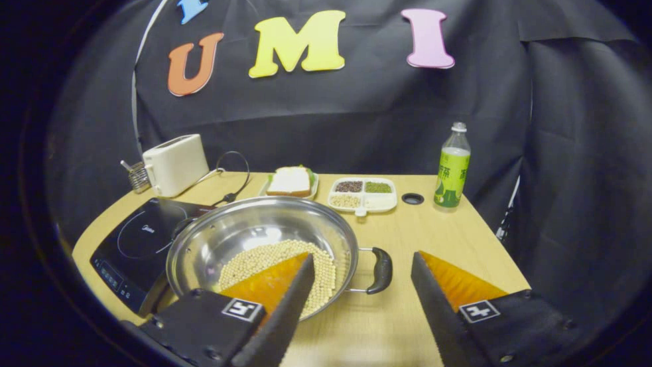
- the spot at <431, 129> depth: 63.9 centimeters
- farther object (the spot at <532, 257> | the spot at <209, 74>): the spot at <209, 74>
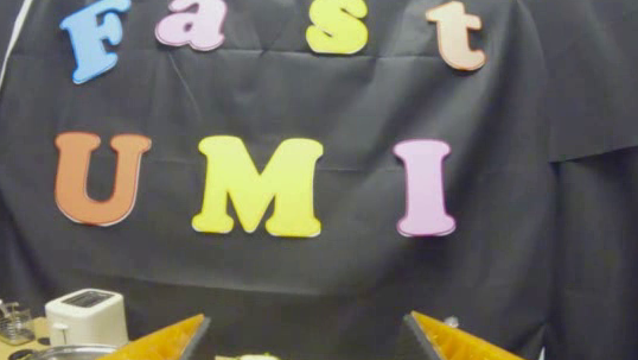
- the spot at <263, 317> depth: 98.0 centimeters
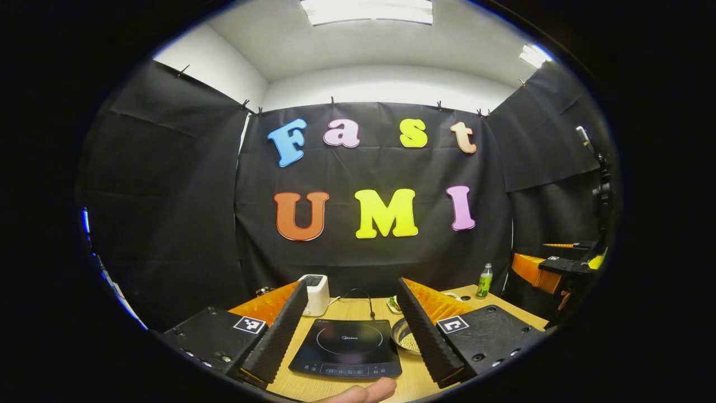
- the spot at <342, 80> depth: 150.3 centimeters
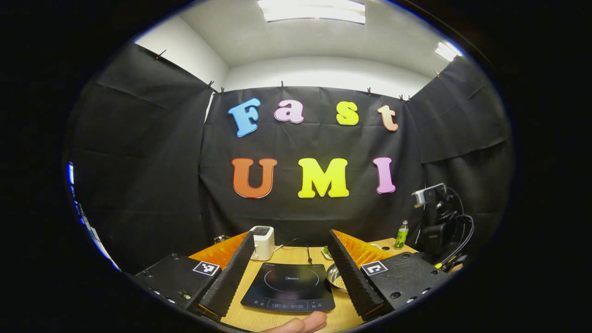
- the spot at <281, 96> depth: 106.1 centimeters
